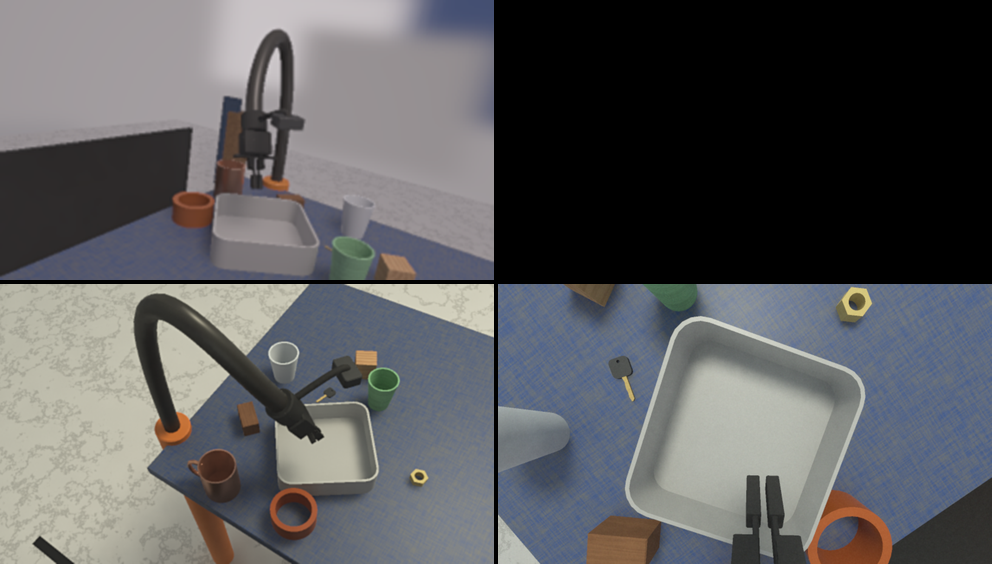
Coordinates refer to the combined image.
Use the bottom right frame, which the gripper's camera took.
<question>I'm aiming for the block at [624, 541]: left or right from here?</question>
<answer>Confirmed: left.</answer>
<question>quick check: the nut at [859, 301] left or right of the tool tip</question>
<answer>The nut at [859, 301]? right.</answer>
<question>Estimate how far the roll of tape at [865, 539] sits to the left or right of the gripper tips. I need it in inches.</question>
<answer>Roughly 5.6 in right for the roll of tape at [865, 539].</answer>
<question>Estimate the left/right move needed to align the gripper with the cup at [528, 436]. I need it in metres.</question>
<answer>Probably 0.239 m left.</answer>
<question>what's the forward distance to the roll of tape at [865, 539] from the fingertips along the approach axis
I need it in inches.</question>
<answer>That'd be 1.4 in.</answer>
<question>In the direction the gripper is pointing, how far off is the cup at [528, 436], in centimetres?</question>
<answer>I'd say 5.7 cm.</answer>
